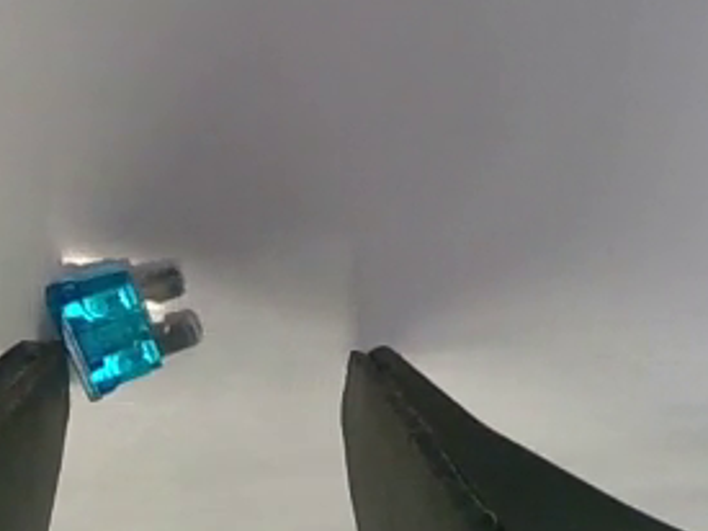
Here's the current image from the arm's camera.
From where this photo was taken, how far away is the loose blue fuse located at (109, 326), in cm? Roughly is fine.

Somewhere near 13 cm.

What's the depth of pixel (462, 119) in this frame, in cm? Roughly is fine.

About 14 cm.

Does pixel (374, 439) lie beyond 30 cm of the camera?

No.

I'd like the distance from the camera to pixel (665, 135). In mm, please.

Estimated at 142 mm.

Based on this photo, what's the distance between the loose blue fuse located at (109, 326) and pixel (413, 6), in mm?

~57 mm

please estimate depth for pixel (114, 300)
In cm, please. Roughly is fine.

13 cm, roughly.

